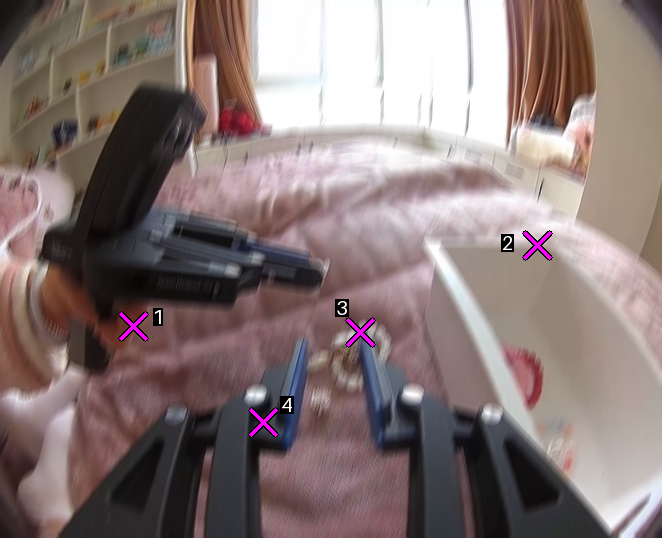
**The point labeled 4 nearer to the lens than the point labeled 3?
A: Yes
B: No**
A: Yes

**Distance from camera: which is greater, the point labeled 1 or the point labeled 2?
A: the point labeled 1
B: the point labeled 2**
B: the point labeled 2

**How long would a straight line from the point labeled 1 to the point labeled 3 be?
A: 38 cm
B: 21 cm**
B: 21 cm

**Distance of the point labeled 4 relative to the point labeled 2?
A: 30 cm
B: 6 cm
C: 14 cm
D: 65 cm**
A: 30 cm

